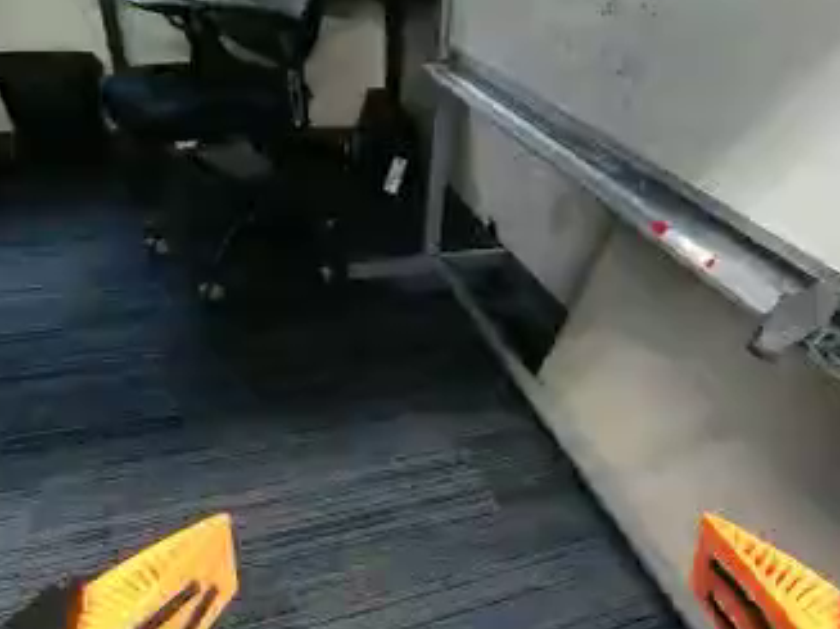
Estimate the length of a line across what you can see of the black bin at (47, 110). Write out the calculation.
True size ≈ 43.1 cm
Endpoints: (47, 52), (47, 165)
Size in the image = 165 − 52 = 113 px
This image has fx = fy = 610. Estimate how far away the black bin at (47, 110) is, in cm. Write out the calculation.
Distance from the camera = focal length × true size ÷ size in the image = 610 × 43.1 ÷ 113 = 232.7 cm
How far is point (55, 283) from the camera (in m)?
1.889
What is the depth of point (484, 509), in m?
1.356
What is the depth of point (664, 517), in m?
1.265
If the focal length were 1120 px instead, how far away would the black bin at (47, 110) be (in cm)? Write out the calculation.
Distance from the camera = focal length × true size ÷ size in the image = 1120 × 43.1 ÷ 113 = 427.2 cm
